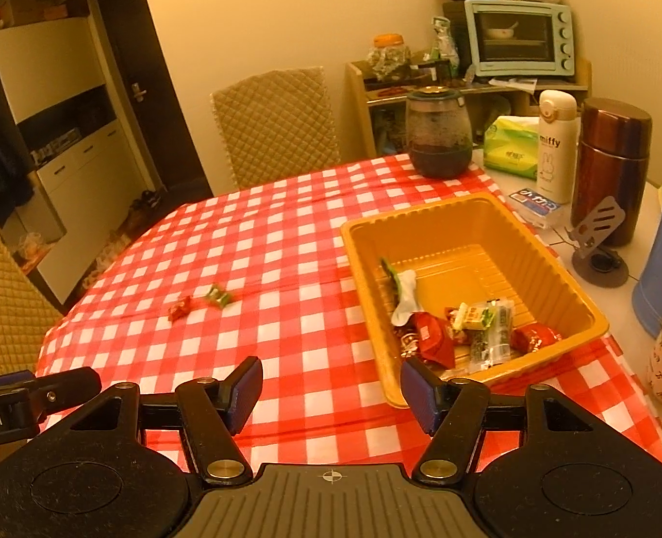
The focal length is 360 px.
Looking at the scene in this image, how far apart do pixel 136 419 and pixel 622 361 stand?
0.408 metres

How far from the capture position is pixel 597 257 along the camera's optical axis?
0.391 meters

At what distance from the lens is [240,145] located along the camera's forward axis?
1.261m

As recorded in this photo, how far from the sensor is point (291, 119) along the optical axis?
1.232 metres

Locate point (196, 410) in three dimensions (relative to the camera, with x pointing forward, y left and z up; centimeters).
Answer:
(7.7, 3.2, -3.3)

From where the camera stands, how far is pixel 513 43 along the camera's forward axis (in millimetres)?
998

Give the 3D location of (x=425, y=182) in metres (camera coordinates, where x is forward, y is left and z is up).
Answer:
(0.641, -0.174, 0.159)

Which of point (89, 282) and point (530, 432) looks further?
point (89, 282)

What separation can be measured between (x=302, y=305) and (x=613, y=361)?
0.371 meters

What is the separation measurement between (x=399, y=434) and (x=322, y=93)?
3.893 ft

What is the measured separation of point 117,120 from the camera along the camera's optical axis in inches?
101.64

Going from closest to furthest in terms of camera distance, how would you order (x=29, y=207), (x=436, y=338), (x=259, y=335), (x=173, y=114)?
(x=436, y=338)
(x=259, y=335)
(x=29, y=207)
(x=173, y=114)

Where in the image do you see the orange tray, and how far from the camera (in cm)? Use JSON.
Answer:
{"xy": [570, 281], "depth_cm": 30.0}

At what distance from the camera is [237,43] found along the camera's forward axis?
1.229 metres

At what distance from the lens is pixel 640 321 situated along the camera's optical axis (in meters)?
0.304

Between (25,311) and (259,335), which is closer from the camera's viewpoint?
(259,335)

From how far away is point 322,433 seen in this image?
1.011 feet

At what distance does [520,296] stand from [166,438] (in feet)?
1.392
